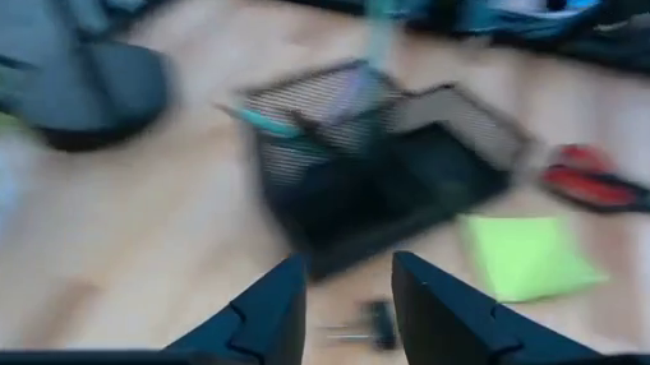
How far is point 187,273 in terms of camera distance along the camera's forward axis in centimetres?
30.0

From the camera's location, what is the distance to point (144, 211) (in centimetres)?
33.9

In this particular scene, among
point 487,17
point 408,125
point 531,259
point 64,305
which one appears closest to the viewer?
point 64,305

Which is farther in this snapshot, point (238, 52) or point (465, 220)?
point (238, 52)

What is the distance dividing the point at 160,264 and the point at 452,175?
0.26 m

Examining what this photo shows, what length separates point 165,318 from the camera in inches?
10.83

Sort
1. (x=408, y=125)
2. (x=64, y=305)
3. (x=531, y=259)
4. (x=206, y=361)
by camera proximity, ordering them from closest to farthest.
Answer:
1. (x=206, y=361)
2. (x=64, y=305)
3. (x=531, y=259)
4. (x=408, y=125)

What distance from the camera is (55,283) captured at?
29.0 centimetres

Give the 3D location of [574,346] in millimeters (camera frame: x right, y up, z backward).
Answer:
(37, -24, -60)

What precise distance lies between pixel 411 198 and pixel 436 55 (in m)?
0.27

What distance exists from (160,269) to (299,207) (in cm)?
11.5

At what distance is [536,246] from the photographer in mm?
327

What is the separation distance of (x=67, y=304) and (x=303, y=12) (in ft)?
1.62

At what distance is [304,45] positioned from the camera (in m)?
0.54

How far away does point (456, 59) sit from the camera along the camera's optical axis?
20.83 inches

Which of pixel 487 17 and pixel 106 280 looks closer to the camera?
pixel 106 280

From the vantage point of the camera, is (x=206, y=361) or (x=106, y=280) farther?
(x=106, y=280)

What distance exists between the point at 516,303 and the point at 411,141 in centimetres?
17.6

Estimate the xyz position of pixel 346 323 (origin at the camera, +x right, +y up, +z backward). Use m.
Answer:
(0.015, -0.096, -0.278)

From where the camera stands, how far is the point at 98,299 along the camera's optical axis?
28.2cm

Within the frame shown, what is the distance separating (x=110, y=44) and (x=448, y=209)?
425mm

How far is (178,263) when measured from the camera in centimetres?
30.6

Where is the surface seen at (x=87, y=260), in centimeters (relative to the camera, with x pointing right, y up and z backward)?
(-18.0, -5.9, -30.3)
